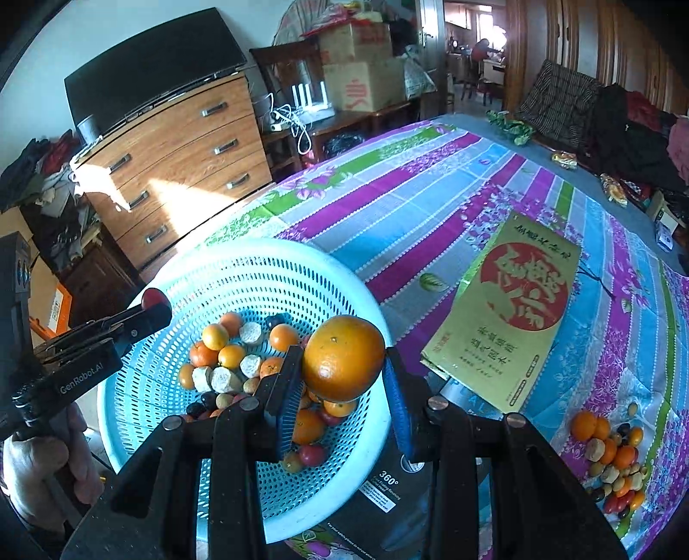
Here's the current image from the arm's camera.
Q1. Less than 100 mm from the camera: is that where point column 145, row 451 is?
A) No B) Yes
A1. B

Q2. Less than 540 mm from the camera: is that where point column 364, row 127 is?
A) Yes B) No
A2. B

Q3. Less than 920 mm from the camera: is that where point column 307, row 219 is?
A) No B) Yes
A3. B

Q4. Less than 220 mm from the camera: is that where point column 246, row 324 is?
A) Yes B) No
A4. B

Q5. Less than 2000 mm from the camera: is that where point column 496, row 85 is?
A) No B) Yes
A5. A

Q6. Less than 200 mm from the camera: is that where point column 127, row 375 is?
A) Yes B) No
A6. B

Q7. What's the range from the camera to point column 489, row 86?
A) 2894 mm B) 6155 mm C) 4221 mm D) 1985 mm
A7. A

